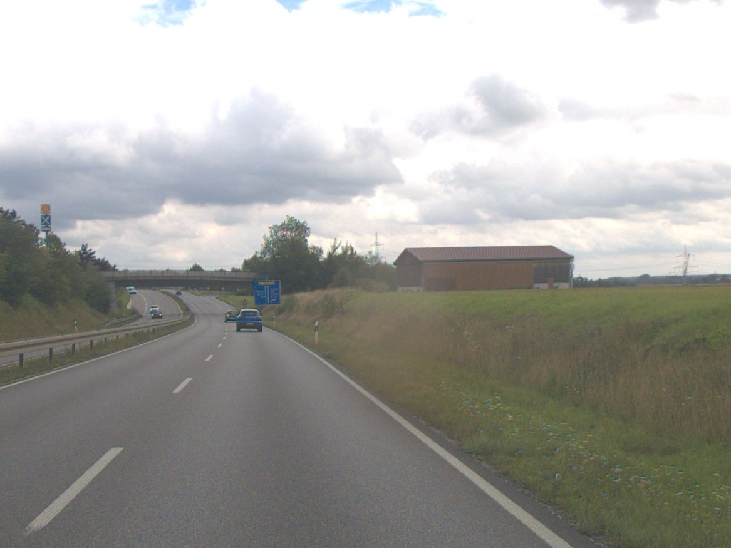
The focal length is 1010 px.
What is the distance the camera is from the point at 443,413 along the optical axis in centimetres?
1490

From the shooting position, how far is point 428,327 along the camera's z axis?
1523 inches

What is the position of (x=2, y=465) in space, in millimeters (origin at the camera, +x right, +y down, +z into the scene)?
(-3626, 1823, 9816)

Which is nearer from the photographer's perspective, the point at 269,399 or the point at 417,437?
the point at 417,437

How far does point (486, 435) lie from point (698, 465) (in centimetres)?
230

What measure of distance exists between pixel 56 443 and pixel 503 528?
20.2 feet

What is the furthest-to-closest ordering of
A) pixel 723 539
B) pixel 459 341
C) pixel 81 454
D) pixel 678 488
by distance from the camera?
pixel 459 341, pixel 81 454, pixel 678 488, pixel 723 539

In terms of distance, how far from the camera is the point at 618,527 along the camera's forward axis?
726 cm

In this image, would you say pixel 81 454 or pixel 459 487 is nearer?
pixel 459 487

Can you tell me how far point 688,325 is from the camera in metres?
19.8

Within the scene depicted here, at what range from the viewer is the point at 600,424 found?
15753 millimetres

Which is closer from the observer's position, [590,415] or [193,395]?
[590,415]

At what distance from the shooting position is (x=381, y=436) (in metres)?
12.5

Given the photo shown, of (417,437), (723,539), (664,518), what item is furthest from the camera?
(417,437)

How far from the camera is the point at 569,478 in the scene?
9.37 meters

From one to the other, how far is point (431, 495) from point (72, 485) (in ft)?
10.3

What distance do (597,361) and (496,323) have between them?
10718mm

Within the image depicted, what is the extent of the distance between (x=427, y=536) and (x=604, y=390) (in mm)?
11416

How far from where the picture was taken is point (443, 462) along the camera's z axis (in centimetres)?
1015

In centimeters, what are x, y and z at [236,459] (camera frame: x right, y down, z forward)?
(-134, 183, 1038)

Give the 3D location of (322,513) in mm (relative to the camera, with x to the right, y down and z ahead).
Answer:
(-330, 1747, 7672)

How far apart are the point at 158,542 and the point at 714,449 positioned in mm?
7767

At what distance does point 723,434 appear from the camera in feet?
42.8
